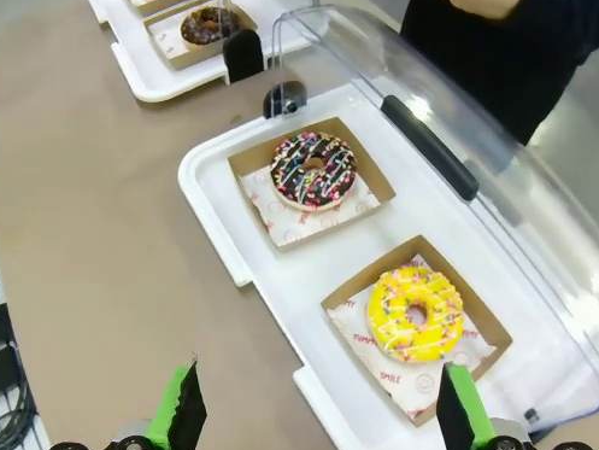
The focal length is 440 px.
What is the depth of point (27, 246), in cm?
45.4
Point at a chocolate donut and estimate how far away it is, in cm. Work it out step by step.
Pixel: (315, 163)
Opposite edges: (270, 171), (354, 171)
Size in the image = 354 − 270 = 84 px
Real size ≈ 9.0 cm
Depth = focal length × real size / size in the image = 440 × 9.0 / 84 = 47.1 cm
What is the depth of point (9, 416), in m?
0.487
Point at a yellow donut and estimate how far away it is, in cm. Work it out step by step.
Pixel: (405, 287)
Opposite edges: (368, 314), (462, 314)
Size in the image = 462 − 368 = 94 px
Real size ≈ 8.9 cm
Depth = focal length × real size / size in the image = 440 × 8.9 / 94 = 41.7 cm
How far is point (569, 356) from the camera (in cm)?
40.6
